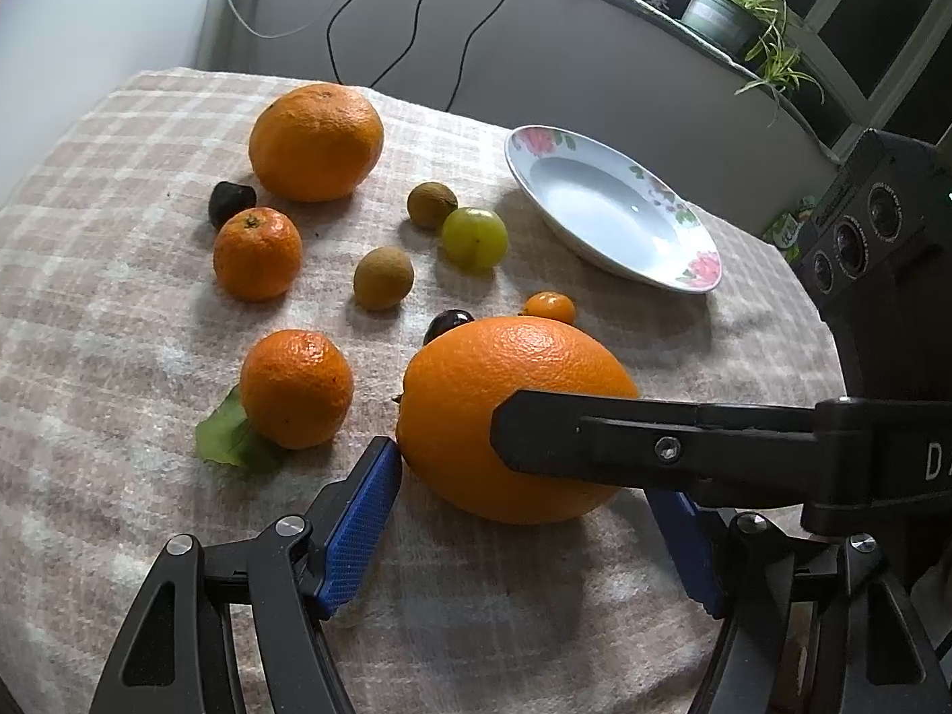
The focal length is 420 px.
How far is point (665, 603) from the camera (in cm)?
13.5
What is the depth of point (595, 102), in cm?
60.4
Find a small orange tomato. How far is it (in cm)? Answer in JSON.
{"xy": [549, 303], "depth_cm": 19.0}
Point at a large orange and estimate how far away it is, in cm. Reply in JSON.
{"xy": [318, 139], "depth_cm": 16.2}
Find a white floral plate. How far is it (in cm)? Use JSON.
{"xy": [605, 206], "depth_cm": 31.2}
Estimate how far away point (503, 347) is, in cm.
10.7
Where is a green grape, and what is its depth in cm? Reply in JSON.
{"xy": [474, 233], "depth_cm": 19.6}
